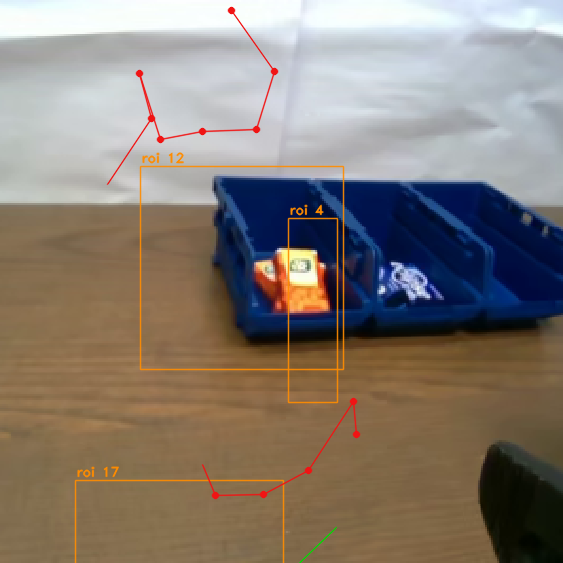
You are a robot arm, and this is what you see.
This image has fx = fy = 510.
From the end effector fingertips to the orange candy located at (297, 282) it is 318 mm.
